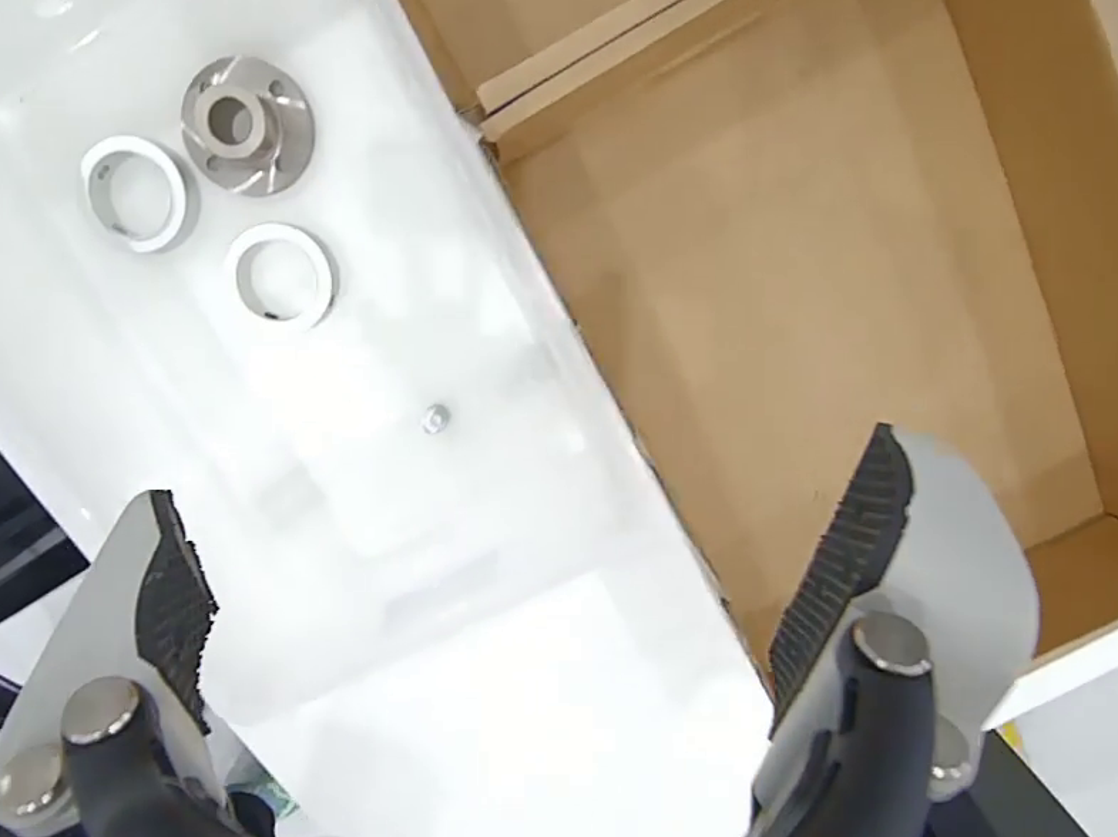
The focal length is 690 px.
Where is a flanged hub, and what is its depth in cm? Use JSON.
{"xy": [241, 127], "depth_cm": 28.6}
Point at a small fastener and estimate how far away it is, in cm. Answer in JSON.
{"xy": [436, 419], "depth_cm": 33.8}
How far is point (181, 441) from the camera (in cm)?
34.5
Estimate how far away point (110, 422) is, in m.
0.34
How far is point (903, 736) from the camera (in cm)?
7.1
